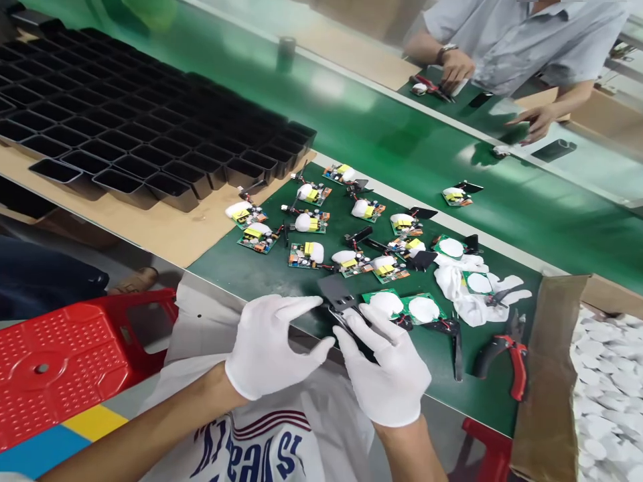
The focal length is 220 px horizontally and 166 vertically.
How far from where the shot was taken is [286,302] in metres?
0.267

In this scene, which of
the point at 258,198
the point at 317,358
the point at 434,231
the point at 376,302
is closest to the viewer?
the point at 317,358

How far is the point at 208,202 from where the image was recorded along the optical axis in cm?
33.9

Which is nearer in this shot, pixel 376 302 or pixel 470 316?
pixel 376 302

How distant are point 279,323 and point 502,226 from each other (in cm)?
78.4

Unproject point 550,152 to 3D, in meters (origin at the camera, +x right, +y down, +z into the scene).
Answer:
(0.657, -0.341, 0.718)

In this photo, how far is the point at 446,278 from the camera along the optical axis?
0.395m

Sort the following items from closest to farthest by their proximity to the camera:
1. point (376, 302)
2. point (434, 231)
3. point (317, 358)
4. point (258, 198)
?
point (317, 358)
point (376, 302)
point (258, 198)
point (434, 231)

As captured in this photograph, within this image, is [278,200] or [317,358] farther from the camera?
[278,200]

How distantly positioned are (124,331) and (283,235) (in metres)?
0.533

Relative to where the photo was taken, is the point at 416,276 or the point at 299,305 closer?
the point at 299,305

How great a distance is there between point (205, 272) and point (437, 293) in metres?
0.367

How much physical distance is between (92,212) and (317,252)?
1.107 feet

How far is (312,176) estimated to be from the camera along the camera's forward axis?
0.427 metres

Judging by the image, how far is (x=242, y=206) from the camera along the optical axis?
0.331m

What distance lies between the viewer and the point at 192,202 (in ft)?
1.050

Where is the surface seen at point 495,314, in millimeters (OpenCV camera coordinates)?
(282, 159, 401)

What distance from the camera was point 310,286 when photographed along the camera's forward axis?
1.097 feet

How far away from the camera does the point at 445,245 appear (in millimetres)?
419

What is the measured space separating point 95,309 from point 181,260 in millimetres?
423

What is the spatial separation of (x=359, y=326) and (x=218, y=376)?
0.188m

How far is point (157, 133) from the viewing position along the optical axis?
0.305 metres

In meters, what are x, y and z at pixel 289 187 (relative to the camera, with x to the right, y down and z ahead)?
(-0.060, -0.129, 0.399)
